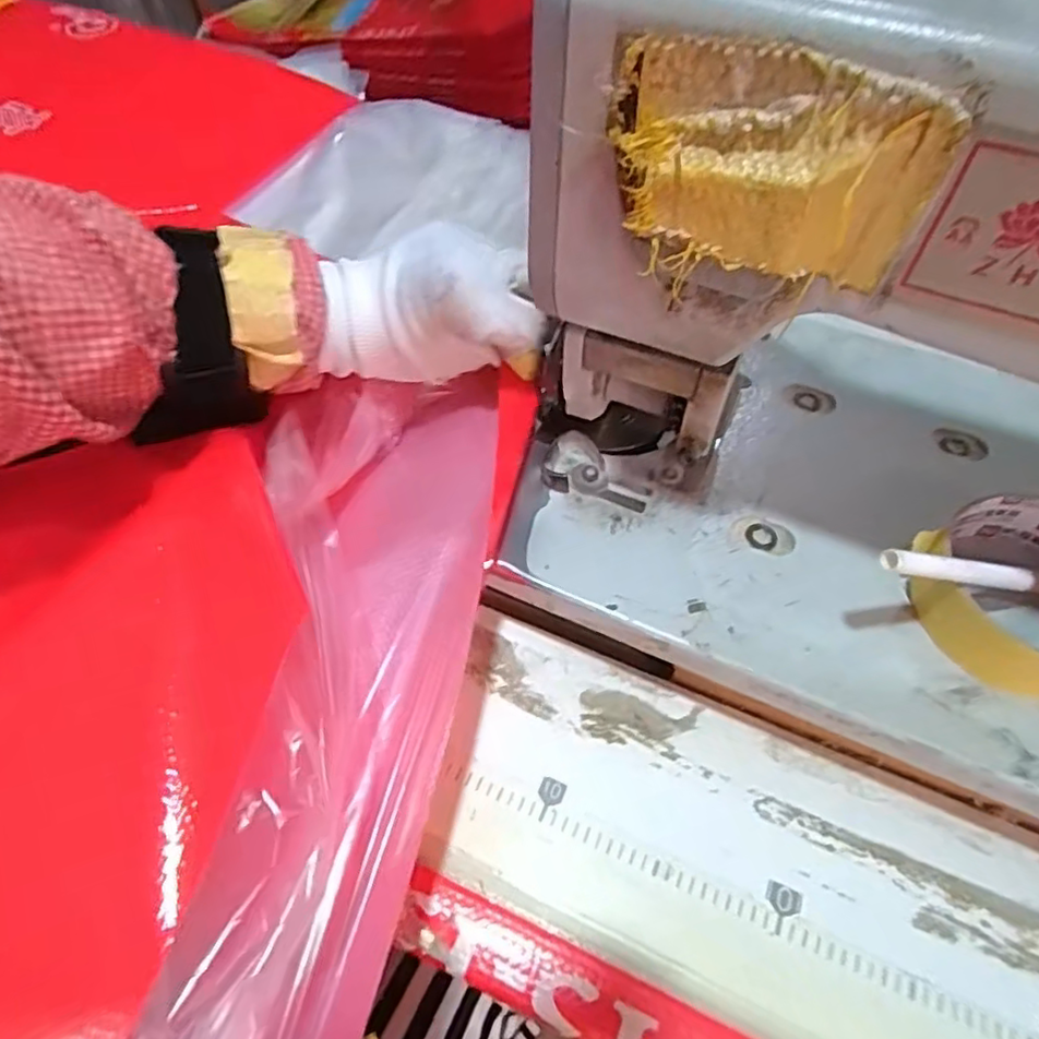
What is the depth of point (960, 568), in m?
0.256
